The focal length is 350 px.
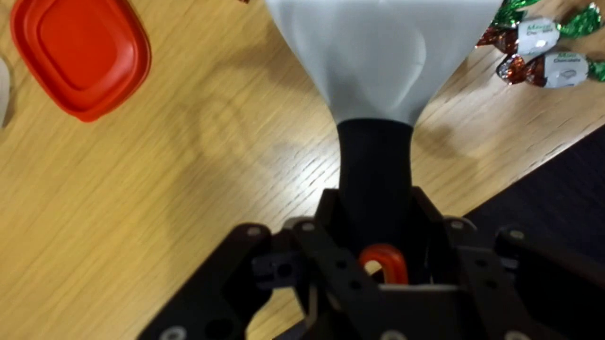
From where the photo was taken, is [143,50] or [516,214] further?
[516,214]

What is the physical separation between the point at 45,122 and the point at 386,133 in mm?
330

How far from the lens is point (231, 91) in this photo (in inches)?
10.78

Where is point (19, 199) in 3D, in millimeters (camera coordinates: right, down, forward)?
(-300, 30, 364)

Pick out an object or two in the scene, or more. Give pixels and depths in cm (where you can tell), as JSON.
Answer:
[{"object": "broom", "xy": [378, 52]}, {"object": "red lid", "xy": [81, 45], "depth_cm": 28.5}, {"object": "table", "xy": [118, 198], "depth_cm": 33.2}]

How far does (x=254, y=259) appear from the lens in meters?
0.112

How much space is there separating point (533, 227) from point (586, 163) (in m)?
0.210

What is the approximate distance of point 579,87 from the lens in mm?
216

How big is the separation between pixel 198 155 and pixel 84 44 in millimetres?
127

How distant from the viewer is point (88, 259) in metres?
0.365

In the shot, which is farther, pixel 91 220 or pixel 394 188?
pixel 91 220

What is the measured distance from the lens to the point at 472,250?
101 millimetres

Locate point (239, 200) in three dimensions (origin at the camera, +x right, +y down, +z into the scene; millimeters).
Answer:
(-57, 26, 302)

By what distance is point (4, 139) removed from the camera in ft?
1.130

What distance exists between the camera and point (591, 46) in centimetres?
20.8

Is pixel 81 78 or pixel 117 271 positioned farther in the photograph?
pixel 117 271

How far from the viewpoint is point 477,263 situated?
96 millimetres

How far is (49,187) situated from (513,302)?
1.337ft
